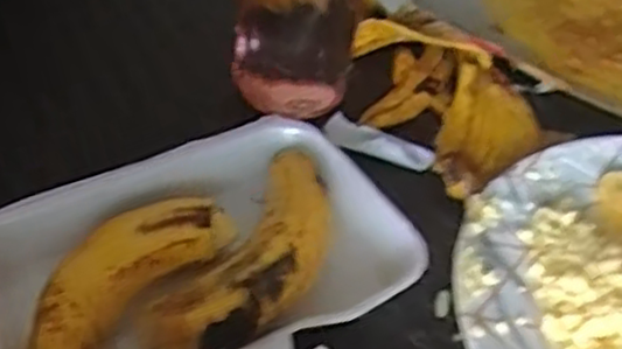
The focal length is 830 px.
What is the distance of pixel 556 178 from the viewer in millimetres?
399

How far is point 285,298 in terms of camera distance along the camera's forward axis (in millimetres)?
326

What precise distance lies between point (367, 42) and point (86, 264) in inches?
8.50

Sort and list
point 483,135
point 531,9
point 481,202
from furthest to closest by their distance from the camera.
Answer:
point 531,9, point 483,135, point 481,202

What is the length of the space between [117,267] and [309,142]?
4.46 inches

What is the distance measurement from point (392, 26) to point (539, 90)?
93mm

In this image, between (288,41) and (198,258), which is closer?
(198,258)

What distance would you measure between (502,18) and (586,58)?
5.4cm

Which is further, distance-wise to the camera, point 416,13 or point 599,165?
point 416,13

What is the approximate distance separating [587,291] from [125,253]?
186mm

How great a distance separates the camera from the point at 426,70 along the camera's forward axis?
46.5 cm

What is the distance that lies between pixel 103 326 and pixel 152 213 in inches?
2.15

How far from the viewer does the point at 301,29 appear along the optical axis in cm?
43.5

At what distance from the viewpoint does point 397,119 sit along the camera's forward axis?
0.446 metres

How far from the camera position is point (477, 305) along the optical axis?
0.338 meters

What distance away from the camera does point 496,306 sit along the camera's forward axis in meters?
0.341

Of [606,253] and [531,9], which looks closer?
[606,253]

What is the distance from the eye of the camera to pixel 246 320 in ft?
1.044

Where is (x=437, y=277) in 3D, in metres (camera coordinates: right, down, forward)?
(0.054, 0.044, 0.364)

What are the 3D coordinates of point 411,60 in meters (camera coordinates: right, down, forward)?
(0.056, -0.065, 0.469)

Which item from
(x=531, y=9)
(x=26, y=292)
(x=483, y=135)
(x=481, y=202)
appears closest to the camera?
(x=26, y=292)

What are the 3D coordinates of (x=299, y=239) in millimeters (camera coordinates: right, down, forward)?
(-5, 26, 336)

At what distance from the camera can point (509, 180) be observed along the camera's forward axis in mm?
391
